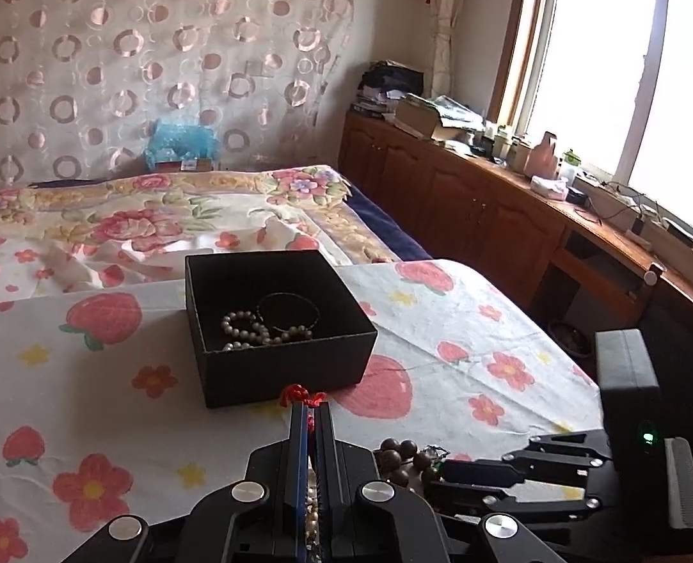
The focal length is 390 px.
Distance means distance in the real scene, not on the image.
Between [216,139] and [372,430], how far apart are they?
201.3 centimetres

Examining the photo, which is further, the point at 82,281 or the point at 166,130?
the point at 166,130

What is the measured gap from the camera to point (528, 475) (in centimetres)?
21.3

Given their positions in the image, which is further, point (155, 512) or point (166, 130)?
point (166, 130)

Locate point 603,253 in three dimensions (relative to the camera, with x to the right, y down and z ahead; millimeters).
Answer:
(952, -123, 1229)

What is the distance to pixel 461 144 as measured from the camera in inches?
68.75

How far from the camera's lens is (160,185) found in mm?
1224

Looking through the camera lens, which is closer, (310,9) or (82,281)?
(82,281)

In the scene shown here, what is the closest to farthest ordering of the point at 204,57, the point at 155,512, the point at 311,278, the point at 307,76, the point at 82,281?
the point at 155,512, the point at 311,278, the point at 82,281, the point at 204,57, the point at 307,76

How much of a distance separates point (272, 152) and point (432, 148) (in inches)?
35.58

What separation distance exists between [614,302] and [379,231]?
2.745ft

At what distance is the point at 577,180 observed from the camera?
147.9 cm

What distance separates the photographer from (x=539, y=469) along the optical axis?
8.24 inches

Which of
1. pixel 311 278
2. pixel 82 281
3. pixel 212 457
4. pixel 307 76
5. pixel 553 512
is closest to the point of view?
pixel 553 512

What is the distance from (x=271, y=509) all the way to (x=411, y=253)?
3.756 ft

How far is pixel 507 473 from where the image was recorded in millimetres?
213

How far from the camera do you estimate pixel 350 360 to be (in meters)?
0.287

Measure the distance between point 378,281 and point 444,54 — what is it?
78.36 inches

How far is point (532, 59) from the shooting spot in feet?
5.475

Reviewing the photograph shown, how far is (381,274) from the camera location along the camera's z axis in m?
0.477

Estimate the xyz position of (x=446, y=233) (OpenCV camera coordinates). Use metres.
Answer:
(0.453, -0.220, 1.728)

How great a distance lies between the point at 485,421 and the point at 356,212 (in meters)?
1.107

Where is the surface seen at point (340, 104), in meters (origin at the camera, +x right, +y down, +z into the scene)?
(-0.021, -1.059, 2.189)
